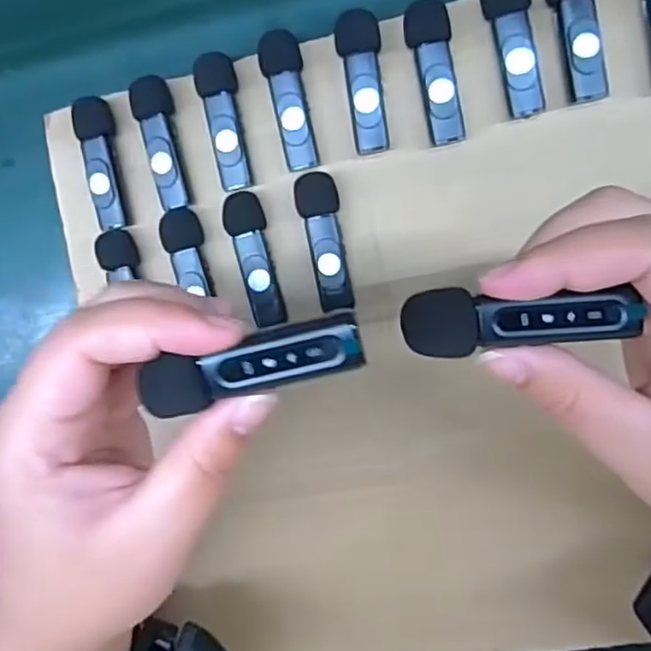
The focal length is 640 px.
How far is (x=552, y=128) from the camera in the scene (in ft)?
0.949

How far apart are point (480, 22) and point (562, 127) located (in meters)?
0.060

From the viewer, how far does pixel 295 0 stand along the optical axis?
11.76 inches

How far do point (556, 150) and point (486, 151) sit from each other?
0.030 meters

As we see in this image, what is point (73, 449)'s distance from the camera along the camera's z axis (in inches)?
6.82

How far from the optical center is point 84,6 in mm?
305

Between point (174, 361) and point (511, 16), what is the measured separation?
215mm

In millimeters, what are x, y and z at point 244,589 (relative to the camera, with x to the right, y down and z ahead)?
(-45, 138, 352)

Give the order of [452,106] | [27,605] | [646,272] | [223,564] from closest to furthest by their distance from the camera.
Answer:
[646,272]
[27,605]
[452,106]
[223,564]

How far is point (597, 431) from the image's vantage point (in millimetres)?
191

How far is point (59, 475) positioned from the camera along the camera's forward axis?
171 mm

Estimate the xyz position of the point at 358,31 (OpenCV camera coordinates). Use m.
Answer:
(0.014, -0.133, 0.278)

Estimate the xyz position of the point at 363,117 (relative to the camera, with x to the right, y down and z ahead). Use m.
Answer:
(0.016, -0.095, 0.284)

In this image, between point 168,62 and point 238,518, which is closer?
point 168,62

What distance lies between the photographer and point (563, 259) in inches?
7.05

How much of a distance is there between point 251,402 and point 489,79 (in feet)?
0.646

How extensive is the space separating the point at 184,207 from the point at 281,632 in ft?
0.740

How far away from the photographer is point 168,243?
0.295 meters

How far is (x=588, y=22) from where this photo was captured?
0.273m

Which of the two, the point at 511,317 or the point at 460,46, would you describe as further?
the point at 460,46

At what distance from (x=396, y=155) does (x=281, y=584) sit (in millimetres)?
233

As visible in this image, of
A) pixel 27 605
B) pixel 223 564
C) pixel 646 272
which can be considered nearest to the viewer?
pixel 646 272

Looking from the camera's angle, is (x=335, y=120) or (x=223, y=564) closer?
(x=335, y=120)
